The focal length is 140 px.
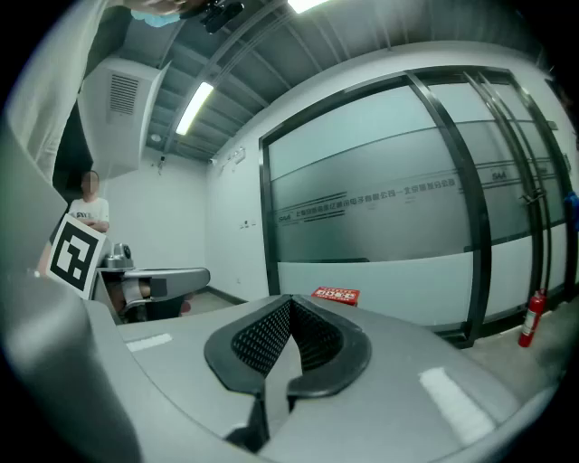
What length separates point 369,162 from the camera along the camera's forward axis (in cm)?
106.4

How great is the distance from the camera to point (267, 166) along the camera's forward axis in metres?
1.794

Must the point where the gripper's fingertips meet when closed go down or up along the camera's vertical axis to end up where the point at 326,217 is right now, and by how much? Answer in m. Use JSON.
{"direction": "up", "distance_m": 0.161}

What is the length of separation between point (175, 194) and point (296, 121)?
9.747 feet

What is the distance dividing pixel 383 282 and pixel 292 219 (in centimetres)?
109.1

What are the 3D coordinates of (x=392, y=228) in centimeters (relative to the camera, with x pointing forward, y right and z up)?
(95.4, 81.7, 0.1)

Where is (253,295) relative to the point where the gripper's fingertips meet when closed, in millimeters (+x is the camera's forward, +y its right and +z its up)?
(1687, -519, -897)

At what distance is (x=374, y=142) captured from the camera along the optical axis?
1.024 meters

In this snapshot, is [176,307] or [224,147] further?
[224,147]

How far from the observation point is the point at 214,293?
2.534 meters

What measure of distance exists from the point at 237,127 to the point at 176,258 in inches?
120.15

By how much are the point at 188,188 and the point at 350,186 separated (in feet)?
11.424

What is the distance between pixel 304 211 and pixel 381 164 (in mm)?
874

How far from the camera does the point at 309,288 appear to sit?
4.461 feet

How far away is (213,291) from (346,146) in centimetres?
340.1

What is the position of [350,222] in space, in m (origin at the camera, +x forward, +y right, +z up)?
(1.162, 0.535, 0.050)

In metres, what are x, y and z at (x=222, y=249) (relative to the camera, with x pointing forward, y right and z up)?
(2.369, -1.277, -0.384)

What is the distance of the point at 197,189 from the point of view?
2962 mm

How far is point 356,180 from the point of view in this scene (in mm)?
1136

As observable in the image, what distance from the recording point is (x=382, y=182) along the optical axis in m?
1.004

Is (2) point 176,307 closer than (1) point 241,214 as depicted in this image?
Yes

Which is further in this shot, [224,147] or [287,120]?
[224,147]

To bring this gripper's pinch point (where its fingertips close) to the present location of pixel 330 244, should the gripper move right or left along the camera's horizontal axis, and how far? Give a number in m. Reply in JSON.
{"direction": "right", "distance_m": 0.387}

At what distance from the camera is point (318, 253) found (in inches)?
52.50

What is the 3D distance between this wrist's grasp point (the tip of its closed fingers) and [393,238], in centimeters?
118.1

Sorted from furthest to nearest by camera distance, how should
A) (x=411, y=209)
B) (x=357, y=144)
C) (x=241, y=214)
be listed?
(x=241, y=214) > (x=357, y=144) > (x=411, y=209)

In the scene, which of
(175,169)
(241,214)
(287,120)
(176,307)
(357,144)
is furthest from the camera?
(175,169)
